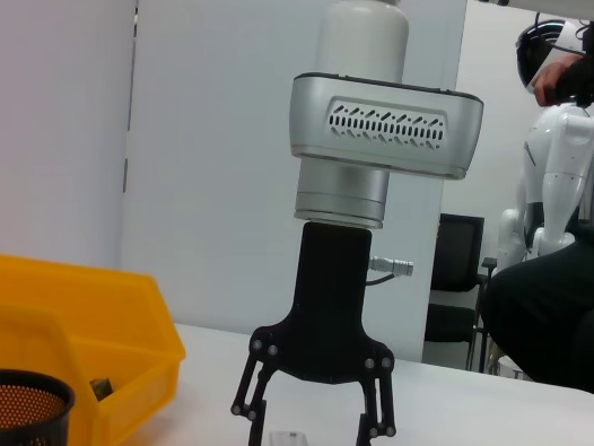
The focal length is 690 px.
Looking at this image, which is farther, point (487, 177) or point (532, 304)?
point (487, 177)

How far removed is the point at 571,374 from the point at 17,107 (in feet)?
2.815

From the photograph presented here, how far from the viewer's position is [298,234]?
84.4cm

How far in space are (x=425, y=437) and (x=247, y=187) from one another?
0.384 meters

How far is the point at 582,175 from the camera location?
1.811 meters

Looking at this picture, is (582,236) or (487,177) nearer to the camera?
(582,236)

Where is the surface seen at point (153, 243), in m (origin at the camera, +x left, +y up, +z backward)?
(0.186, -0.026, -0.886)

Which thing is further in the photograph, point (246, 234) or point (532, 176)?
point (532, 176)

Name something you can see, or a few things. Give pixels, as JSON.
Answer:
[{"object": "yellow bin", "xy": [67, 332]}]

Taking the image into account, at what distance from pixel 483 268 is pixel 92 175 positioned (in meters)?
2.171

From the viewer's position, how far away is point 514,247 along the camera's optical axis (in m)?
2.259

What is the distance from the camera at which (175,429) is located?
562 mm

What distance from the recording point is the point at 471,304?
9.080ft

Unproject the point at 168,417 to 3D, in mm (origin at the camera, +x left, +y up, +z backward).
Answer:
(109, -165, -586)

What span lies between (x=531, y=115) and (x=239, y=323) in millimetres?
2107

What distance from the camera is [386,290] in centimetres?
82.6

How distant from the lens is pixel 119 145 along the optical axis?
86.9 centimetres

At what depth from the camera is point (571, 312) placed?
44.99 inches
